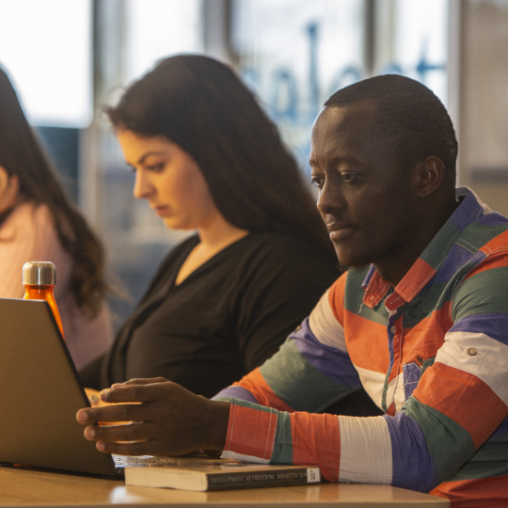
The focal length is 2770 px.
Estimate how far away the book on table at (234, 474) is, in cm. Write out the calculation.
Endpoints: (124, 474), (320, 474)
True size: about 24.4 cm
Size in the image = 320 - 124 = 196 px
Distance = focal length * true size / size in the image = 2770 * 24.4 / 196 = 344.8 cm
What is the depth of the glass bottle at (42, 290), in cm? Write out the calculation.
Endpoints: (54, 264), (63, 337)
True size: about 9.7 cm
Size in the image = sqrt((63 - 54)^2 + (337 - 264)^2) = 74 px
Distance = focal length * true size / size in the image = 2770 * 9.7 / 74 = 363.1 cm
